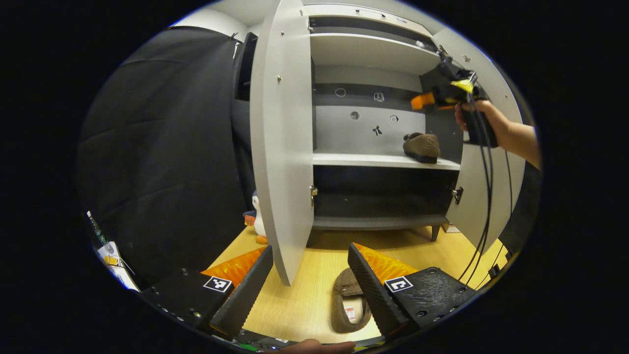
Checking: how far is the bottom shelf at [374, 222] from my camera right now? Judging by eye, the bottom shelf at [374, 222] is 38.3 cm from the camera.
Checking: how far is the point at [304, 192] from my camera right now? Judging by eye, the point at [304, 192] is 30.1 cm from the camera.
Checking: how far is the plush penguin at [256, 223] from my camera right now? Judging by eye, the plush penguin at [256, 223] is 47.9 cm from the camera.
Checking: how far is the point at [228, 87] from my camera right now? Judging by eye, the point at [228, 87] is 70.7 cm from the camera.
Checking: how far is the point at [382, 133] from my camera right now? Judging by eye, the point at [382, 133] is 58.6 cm from the camera.
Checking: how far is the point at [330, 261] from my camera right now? Judging by eye, the point at [330, 261] is 38.0 cm from the camera.
